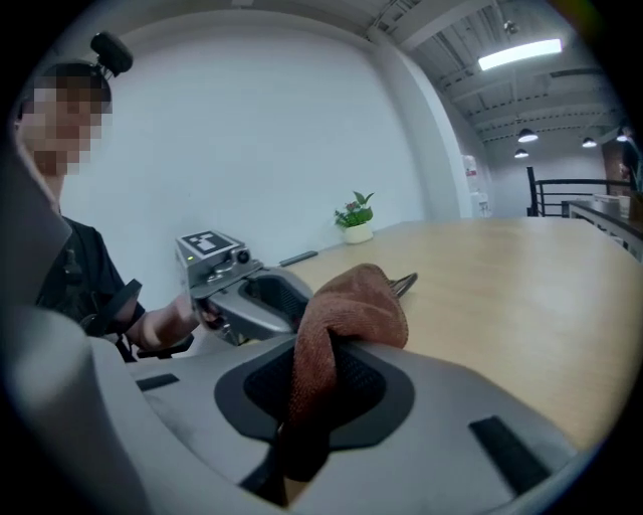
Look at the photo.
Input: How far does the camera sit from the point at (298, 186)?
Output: 65.9 cm
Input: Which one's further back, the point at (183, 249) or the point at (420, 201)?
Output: The point at (420, 201)
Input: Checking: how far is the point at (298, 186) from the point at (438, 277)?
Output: 64.2 cm
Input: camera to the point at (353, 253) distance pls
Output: 50.8 cm
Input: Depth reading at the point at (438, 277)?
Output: 22.2 cm
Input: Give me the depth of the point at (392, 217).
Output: 94.2 cm
